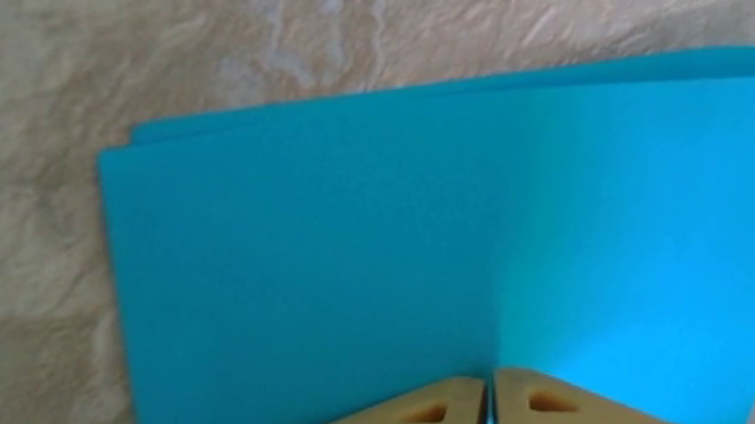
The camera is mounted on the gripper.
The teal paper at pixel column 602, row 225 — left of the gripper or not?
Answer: No
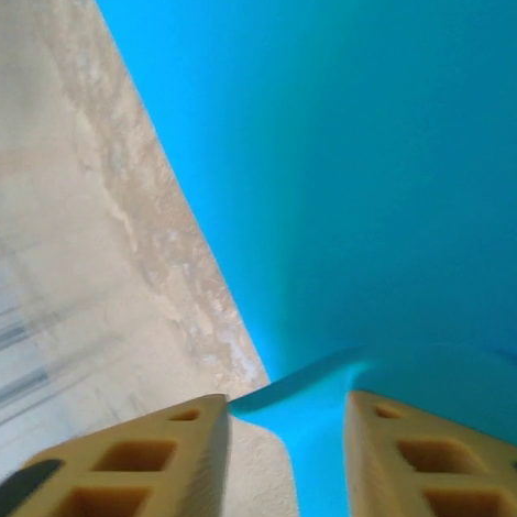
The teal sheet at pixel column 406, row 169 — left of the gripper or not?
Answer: No
